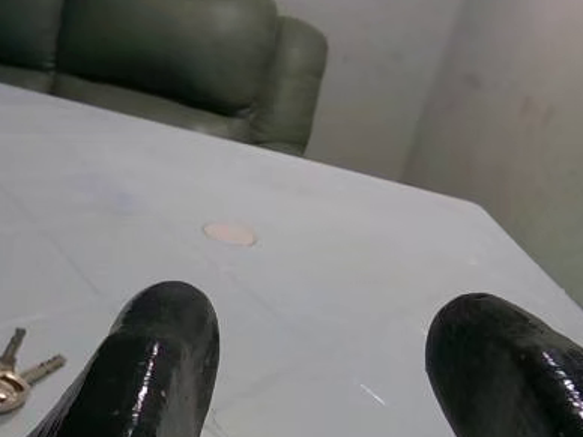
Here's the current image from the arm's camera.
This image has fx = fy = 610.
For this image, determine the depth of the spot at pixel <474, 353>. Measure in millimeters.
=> about 88 mm
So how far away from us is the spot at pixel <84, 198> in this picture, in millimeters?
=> about 552 mm
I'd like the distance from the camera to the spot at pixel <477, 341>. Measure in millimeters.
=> about 88 mm
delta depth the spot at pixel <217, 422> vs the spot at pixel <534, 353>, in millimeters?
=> about 226 mm
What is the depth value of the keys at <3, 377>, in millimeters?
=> about 282 mm
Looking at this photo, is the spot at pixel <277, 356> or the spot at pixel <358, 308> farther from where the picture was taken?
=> the spot at pixel <358, 308>
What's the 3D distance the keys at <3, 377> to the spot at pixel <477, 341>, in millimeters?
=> about 260 mm
